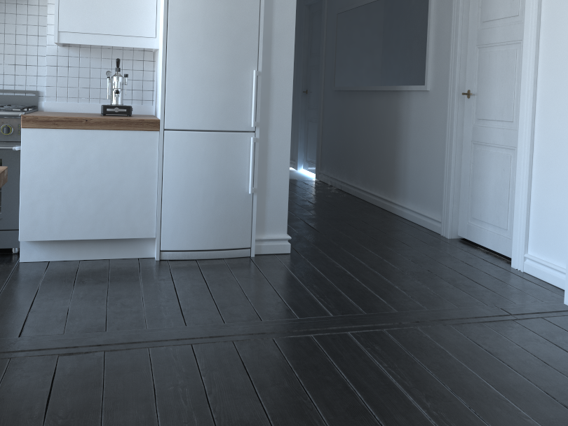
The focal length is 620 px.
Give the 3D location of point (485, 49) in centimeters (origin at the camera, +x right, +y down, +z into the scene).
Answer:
(148, -119, 436)

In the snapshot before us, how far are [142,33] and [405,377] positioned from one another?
2.72 meters

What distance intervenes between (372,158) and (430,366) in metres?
3.91

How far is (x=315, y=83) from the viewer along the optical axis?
8.21m

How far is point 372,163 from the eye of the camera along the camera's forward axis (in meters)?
6.27

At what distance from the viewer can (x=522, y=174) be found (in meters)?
3.90

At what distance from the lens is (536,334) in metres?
2.93

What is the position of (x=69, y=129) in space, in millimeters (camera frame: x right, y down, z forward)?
(-1271, -496, 3662)

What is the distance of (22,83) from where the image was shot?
170 inches

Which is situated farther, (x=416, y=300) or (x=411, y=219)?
(x=411, y=219)

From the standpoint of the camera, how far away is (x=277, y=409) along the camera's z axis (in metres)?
2.19

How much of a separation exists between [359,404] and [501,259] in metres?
2.37

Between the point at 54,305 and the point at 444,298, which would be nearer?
the point at 54,305

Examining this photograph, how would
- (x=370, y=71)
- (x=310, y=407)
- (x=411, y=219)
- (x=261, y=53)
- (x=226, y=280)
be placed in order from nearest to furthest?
(x=310, y=407), (x=226, y=280), (x=261, y=53), (x=411, y=219), (x=370, y=71)

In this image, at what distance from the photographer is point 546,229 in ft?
12.3

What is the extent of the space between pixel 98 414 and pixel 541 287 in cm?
259

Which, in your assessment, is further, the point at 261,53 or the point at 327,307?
the point at 261,53

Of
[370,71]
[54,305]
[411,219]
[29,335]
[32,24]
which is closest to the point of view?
[29,335]

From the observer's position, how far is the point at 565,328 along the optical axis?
3.02 meters

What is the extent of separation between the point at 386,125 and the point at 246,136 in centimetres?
236

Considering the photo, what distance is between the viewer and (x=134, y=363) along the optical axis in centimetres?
251

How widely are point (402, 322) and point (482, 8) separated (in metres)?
2.58

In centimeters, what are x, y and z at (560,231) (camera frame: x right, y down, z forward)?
(162, 11, 363)
